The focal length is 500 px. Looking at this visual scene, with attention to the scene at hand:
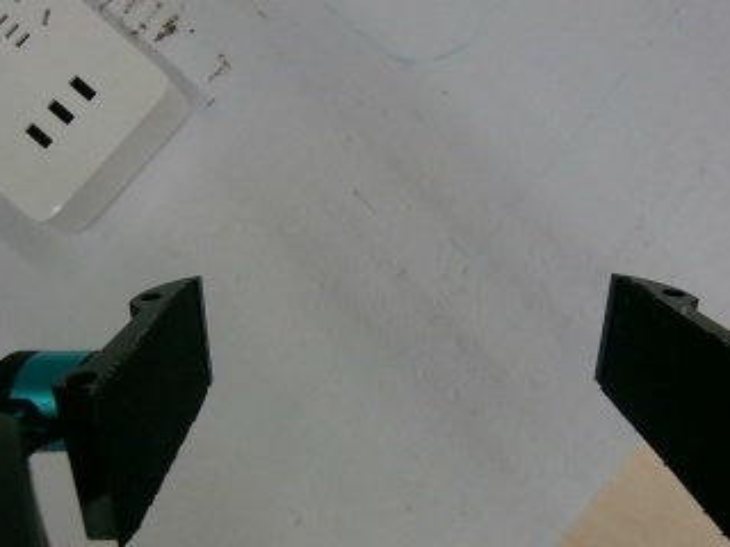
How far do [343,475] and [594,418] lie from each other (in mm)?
125

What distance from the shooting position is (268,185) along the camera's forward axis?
0.24m

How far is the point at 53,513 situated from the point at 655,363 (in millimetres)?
261

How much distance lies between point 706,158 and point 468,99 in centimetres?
12.4

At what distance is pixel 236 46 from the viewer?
0.24 metres

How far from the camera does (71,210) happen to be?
213 mm

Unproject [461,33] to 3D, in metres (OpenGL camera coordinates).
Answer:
(0.049, 0.122, -0.251)

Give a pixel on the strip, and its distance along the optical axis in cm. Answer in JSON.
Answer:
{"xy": [28, 103], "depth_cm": 20.7}

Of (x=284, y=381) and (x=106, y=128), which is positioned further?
(x=284, y=381)

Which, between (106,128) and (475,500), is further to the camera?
(475,500)

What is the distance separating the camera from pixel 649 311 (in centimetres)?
8.9

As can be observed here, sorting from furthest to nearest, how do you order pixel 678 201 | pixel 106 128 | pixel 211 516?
pixel 678 201 > pixel 211 516 > pixel 106 128

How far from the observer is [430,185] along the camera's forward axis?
0.806 feet

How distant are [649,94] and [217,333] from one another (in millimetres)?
247

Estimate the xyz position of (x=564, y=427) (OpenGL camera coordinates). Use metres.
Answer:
(0.096, -0.075, -0.242)

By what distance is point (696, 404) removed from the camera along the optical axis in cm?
7.8

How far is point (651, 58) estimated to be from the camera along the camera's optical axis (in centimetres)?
25.7

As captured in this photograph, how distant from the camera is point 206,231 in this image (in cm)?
23.8
